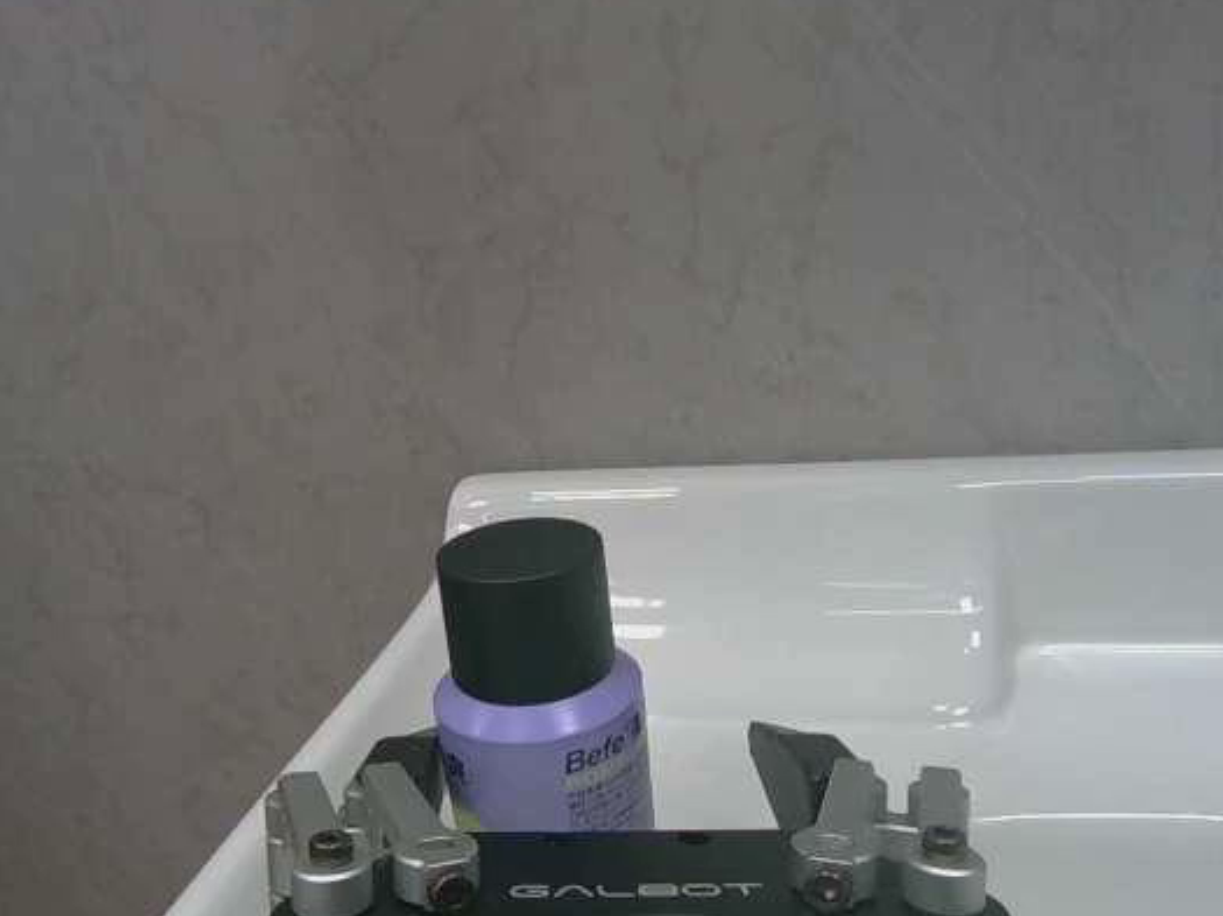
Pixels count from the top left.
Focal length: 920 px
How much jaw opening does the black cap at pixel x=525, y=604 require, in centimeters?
It measures about 3.1 cm.
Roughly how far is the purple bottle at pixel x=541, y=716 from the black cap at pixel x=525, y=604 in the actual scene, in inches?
0.9 in or so.
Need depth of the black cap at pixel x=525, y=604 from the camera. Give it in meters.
The depth is 0.169 m.
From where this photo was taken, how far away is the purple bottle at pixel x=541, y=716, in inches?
About 6.8 in.
